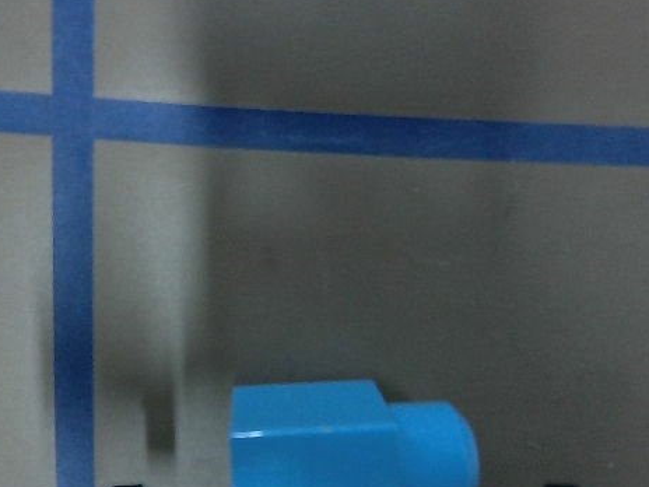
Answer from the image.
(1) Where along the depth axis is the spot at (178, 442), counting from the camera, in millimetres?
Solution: 168mm.
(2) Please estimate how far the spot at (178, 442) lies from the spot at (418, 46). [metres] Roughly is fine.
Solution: 0.12m.
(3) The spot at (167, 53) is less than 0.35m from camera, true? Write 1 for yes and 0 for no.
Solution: 1
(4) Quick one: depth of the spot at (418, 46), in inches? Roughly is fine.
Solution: 6in.
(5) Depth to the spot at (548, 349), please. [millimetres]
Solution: 176mm.
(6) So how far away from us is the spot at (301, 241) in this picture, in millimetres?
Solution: 165mm.
